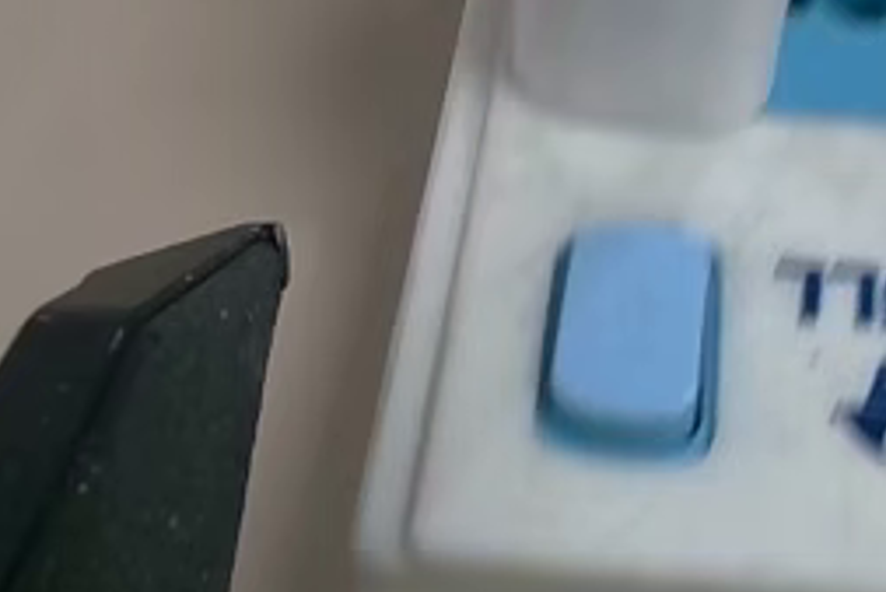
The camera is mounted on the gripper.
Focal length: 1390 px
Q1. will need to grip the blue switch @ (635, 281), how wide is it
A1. 12 mm

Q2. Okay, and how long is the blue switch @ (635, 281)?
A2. 18 mm

